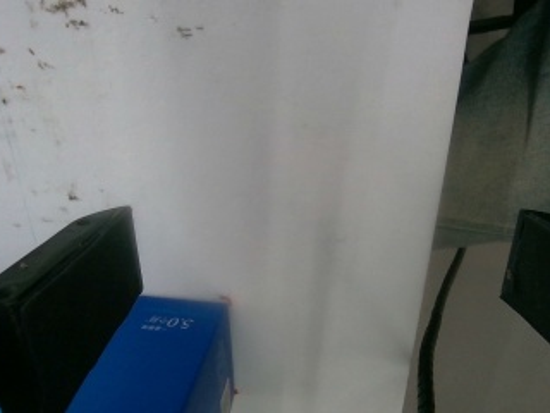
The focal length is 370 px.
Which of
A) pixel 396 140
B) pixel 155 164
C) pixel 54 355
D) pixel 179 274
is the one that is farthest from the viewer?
pixel 179 274

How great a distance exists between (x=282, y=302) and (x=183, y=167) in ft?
0.40

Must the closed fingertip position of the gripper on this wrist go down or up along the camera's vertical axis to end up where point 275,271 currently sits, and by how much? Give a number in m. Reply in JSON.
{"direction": "down", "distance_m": 0.040}

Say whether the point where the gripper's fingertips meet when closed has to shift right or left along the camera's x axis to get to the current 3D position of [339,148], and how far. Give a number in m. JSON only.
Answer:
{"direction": "right", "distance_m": 0.028}

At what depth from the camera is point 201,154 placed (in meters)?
0.25

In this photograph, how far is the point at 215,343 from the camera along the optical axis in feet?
0.85

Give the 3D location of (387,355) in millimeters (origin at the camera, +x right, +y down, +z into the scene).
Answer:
(88, 116, 288)

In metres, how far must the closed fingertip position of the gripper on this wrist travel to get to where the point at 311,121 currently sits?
0.13

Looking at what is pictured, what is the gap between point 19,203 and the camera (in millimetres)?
284

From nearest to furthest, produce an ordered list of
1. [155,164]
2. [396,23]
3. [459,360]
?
[396,23], [155,164], [459,360]

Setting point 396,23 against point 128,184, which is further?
point 128,184

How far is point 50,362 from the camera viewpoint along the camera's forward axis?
64 mm

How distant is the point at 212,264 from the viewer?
0.917 ft

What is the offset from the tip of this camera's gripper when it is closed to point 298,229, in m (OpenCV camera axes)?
(0.004, 0.009, 0.147)

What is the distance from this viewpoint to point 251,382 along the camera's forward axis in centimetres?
31.7

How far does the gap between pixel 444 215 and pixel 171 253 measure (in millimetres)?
258

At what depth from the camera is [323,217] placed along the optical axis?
0.834ft

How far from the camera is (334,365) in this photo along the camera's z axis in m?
0.30

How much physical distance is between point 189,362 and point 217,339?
0.03 meters

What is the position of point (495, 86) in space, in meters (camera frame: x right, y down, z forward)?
(0.204, -0.111, 0.338)

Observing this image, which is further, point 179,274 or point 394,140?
point 179,274

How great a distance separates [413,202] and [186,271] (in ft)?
0.56

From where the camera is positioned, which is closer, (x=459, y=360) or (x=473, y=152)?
(x=473, y=152)

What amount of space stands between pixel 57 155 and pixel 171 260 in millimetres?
108

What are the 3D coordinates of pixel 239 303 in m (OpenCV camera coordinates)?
(-0.027, 0.075, 0.289)

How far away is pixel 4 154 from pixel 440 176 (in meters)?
0.30

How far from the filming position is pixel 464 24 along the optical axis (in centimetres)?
20.2
